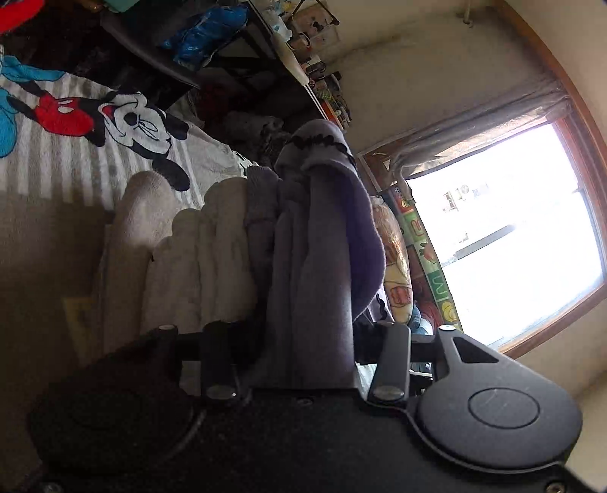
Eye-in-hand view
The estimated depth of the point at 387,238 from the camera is 118 cm.
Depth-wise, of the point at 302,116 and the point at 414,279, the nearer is the point at 302,116.
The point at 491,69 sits 133 cm from the camera.
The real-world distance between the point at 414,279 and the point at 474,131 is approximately 90 cm.
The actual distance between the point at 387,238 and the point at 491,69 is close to 149 cm.
